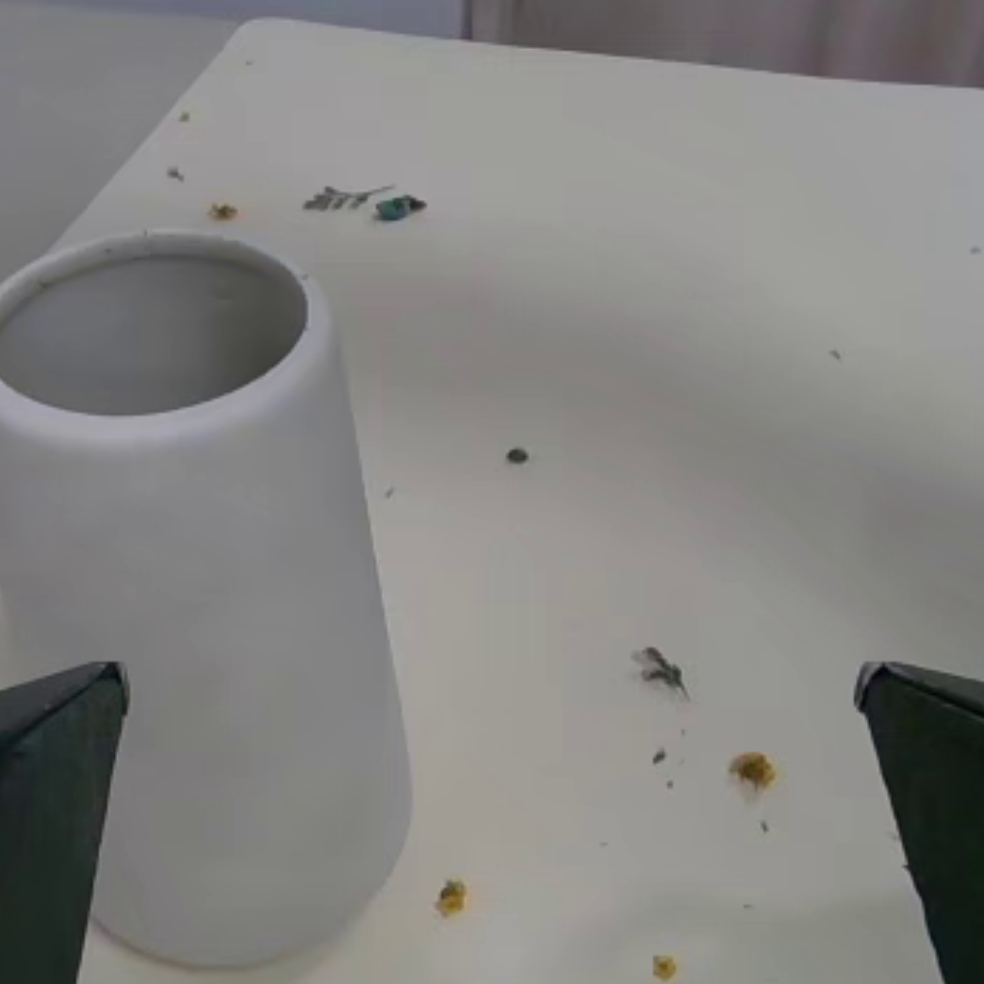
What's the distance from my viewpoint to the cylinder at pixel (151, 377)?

19 cm

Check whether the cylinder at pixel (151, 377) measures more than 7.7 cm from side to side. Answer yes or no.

No

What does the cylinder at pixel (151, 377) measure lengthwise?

14 cm

